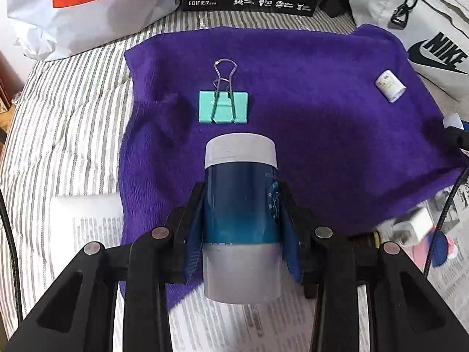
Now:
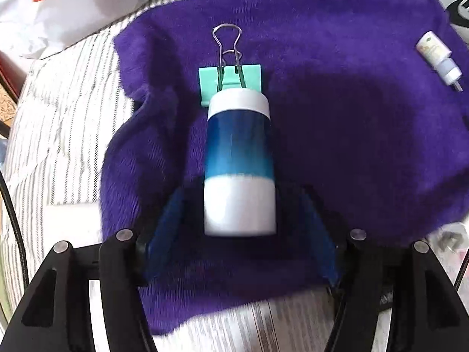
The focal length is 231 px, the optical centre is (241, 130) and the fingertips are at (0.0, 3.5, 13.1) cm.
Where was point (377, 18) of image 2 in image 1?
[343, 59]
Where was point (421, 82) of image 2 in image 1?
[377, 111]
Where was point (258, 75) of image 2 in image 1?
[245, 101]
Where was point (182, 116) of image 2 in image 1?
[184, 130]
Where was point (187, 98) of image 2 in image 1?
[187, 115]
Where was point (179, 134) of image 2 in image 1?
[182, 146]
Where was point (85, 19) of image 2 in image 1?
[96, 33]
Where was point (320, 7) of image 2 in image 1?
[297, 48]
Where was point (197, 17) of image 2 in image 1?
[198, 48]
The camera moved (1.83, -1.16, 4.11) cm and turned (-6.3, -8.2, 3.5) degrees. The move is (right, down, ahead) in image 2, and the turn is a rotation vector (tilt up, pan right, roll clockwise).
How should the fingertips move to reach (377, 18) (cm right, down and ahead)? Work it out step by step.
Match in image 1: (343, 59)
Lens distortion: too large to triangulate
Depth by eye ≈ 19.1 cm
Right of the camera ≈ 14.3 cm
Down from the camera ≈ -11.7 cm
From the fingertips = (right, down, depth) - fingertips = (14.3, -11.7, 19.1) - (0.0, 3.5, 13.1) = (14.3, -15.2, 6.0) cm
Between the fingers? no
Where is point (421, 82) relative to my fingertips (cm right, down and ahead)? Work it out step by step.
Match in image 1: (377, 111)
Lens distortion: too large to triangulate
Depth by eye ≈ 16.5 cm
Right of the camera ≈ 16.9 cm
Down from the camera ≈ -4.5 cm
From the fingertips = (right, down, depth) - fingertips = (16.9, -4.5, 16.5) - (0.0, 3.5, 13.1) = (16.9, -8.0, 3.4) cm
Between the fingers? no
